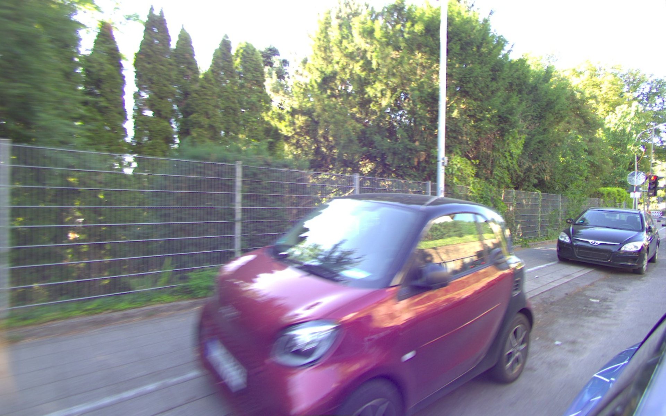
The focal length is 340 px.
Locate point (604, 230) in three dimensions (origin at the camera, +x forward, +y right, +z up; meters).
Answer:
(8.23, 6.59, -0.60)

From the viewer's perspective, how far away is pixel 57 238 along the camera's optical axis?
7602mm

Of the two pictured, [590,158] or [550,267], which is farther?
[590,158]

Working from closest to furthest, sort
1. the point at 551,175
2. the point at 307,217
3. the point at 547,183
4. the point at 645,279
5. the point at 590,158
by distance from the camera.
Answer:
1. the point at 307,217
2. the point at 645,279
3. the point at 551,175
4. the point at 547,183
5. the point at 590,158

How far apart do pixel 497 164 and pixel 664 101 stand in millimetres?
48519

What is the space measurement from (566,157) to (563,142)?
73 cm

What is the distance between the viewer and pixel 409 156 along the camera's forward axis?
852cm

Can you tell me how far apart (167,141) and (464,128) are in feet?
24.9

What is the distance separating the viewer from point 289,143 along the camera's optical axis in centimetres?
1230

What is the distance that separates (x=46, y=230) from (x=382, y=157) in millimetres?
7580

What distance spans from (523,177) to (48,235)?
47.1 feet

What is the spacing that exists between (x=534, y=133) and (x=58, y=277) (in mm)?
14363

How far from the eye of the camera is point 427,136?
8.65 meters

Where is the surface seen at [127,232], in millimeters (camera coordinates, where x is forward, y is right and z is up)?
(6639, -3878, -528)

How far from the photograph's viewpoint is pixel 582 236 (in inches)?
330

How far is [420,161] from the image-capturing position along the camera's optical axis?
8795 mm

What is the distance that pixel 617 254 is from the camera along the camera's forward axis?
784cm

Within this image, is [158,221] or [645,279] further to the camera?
[645,279]

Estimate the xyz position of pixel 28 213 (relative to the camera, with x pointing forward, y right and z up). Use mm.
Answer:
(6805, -5918, -187)

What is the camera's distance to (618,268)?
8.36m

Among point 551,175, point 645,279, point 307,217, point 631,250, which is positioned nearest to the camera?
point 307,217

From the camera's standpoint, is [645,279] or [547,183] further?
[547,183]

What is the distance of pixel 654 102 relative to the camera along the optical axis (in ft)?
125
